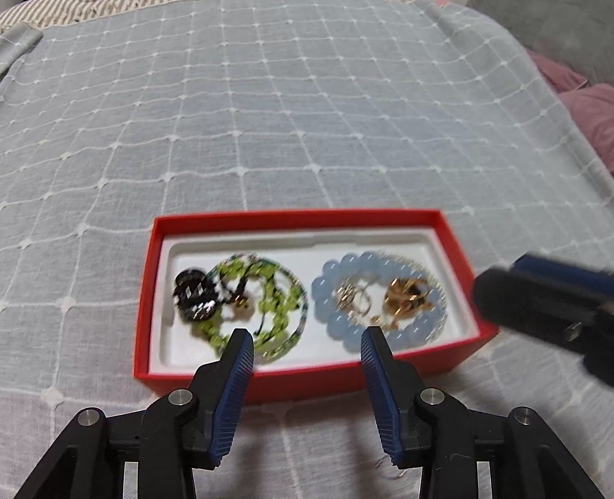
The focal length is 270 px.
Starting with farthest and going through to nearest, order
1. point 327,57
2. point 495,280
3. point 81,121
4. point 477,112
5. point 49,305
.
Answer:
1. point 327,57
2. point 477,112
3. point 81,121
4. point 49,305
5. point 495,280

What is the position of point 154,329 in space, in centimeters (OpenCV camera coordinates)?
(-7.4, 3.9, 13.8)

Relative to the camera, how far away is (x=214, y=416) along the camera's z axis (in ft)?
0.232

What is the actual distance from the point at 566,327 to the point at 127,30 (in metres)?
0.853

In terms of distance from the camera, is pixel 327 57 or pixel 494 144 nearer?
pixel 494 144

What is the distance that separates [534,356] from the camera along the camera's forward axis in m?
0.186

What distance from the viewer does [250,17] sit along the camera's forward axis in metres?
0.556

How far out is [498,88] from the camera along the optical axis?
488 mm

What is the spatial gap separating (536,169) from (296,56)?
1.532 feet

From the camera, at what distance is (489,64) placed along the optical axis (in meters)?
0.497

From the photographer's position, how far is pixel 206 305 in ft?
0.473

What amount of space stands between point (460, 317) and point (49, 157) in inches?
18.17

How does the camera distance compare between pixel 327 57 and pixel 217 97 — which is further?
pixel 327 57

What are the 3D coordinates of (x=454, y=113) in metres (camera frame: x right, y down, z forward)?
(0.254, -0.234, 0.466)

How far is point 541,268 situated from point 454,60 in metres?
0.654

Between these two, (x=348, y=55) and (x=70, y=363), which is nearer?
(x=70, y=363)

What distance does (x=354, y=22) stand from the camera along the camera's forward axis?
0.573 metres

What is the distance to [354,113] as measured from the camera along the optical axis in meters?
0.415

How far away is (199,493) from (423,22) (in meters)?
0.894

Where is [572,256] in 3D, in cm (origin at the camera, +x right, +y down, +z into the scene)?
(29.7, 0.9, 26.2)

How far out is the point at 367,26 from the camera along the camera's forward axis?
571mm

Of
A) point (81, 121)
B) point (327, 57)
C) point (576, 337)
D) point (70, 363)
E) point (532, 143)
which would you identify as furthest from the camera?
point (327, 57)

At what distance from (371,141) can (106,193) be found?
0.980ft
